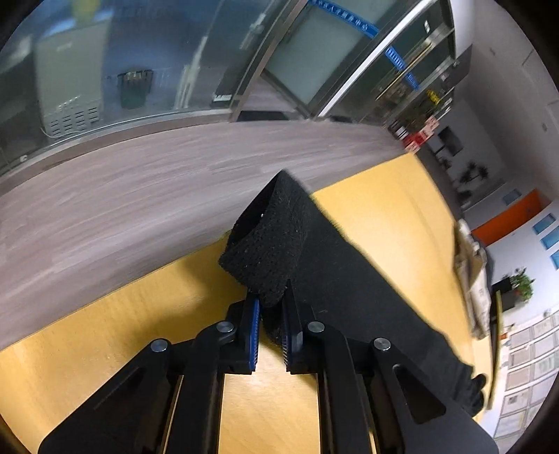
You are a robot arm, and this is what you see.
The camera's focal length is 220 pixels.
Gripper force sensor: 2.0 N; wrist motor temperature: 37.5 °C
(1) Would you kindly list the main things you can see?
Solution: Dark fabric, black gripper, yellowish surface, glass panels, grey floor, green plant
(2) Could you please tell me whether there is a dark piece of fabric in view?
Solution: Yes, there is.
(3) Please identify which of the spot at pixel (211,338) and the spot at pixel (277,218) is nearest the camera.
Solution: the spot at pixel (211,338)
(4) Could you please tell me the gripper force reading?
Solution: 2.0 N
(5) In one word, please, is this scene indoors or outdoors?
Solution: Indoors
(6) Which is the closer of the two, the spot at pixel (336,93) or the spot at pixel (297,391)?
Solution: the spot at pixel (297,391)
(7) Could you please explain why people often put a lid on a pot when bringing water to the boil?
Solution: A lid keeps heat in, so the water boils faster and uses less energy.
